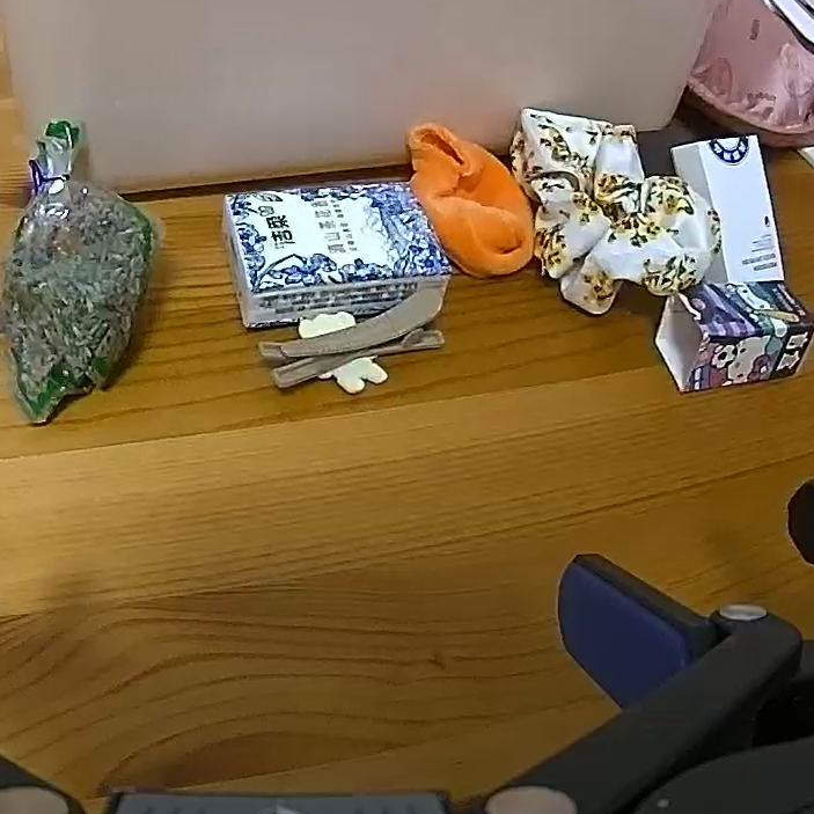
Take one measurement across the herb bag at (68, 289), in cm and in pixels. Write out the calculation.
Actual size ≈ 7.3 cm
Opposite edges: (22, 417), (105, 189)
Size in the image = √((105 − 22)² + (417 − 189)²) = 243 px
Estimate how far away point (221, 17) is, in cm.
25.1
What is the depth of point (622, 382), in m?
0.260
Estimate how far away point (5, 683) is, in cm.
18.8
